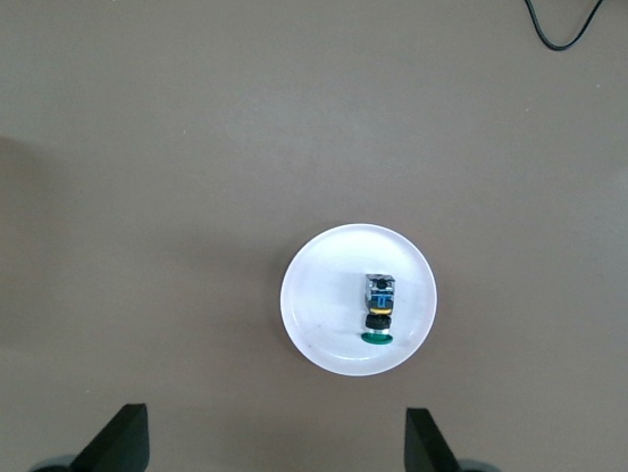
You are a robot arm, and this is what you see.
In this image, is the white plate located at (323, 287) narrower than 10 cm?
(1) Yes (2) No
(2)
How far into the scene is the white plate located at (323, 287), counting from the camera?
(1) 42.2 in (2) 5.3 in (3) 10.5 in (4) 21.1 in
(4)
